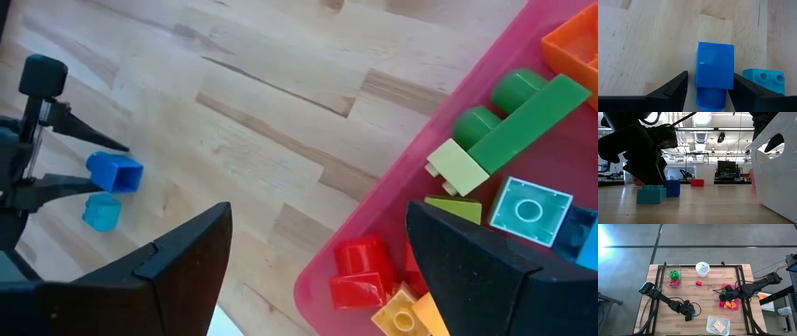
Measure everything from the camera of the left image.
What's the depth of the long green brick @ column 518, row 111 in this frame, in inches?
Its depth is about 6.8 in.
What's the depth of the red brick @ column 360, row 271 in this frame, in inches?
Its depth is about 7.3 in.
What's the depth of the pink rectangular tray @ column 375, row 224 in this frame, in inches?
Its depth is about 9.2 in.
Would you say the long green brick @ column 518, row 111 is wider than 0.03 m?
No.
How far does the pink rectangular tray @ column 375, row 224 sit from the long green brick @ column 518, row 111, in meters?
Roughly 0.119 m.
